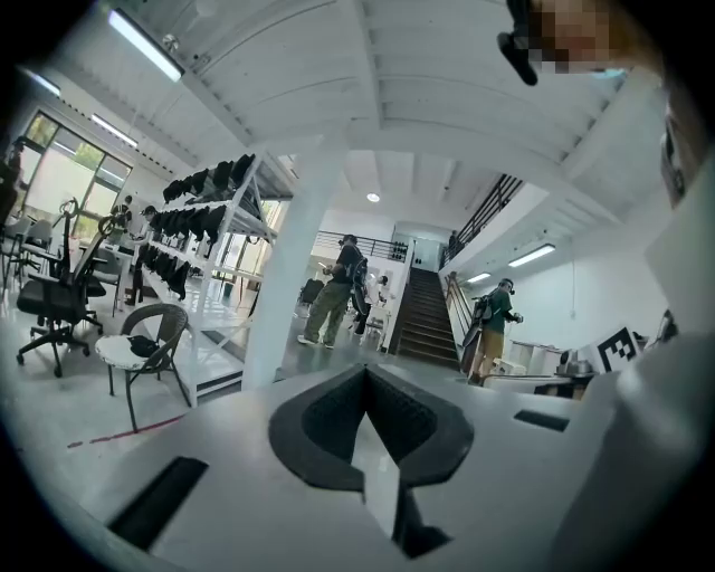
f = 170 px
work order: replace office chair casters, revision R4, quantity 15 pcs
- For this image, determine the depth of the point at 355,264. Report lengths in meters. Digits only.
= 2.21
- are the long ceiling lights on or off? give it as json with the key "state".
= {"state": "on"}
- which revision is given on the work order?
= revision R4
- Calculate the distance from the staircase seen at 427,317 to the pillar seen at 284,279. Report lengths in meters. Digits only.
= 3.55
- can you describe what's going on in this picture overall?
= it's a wide fisheye view of a bright white indoor workspace, with dark gripper jaws in the foreground. a few people are standing around, some wearing backpacks, and there are chairs and a rack of dark items on the left. stairs with railings lead to an upper level at the back.
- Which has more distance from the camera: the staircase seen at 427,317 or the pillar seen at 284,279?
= staircase
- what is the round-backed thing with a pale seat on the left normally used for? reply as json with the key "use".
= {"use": "sitting on"}
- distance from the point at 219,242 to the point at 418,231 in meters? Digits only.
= 7.78
